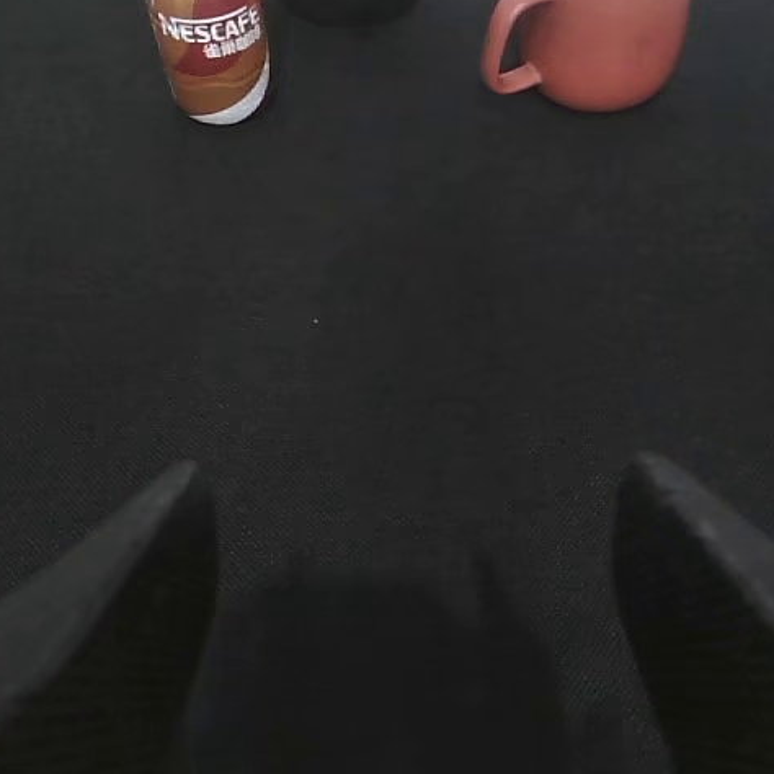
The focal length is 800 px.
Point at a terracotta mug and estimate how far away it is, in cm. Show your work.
Pixel: (588, 44)
Edge pixels: (484, 51), (680, 51)
Span in the image = 680 - 484 = 196 px
True span ~ 9.4 cm
Depth = focal length * true span / span in the image = 800 * 9.4 / 196 = 38.4 cm
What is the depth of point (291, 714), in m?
0.233
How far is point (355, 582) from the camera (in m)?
0.255
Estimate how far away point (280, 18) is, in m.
0.436
